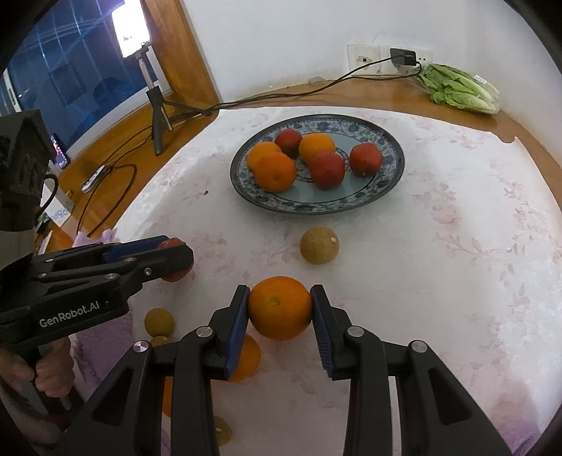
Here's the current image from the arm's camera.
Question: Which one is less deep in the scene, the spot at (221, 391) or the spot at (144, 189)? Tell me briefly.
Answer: The spot at (221, 391) is nearer.

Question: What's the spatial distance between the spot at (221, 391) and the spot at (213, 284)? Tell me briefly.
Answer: I'd say 8.2 centimetres.

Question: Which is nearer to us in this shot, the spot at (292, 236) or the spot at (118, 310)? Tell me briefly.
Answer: It looks like the spot at (118, 310) is nearer.

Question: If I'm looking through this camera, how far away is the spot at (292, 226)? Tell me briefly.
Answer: Around 17.6 centimetres.

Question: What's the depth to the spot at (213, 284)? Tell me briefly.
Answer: Roughly 15.9 centimetres from the viewpoint.

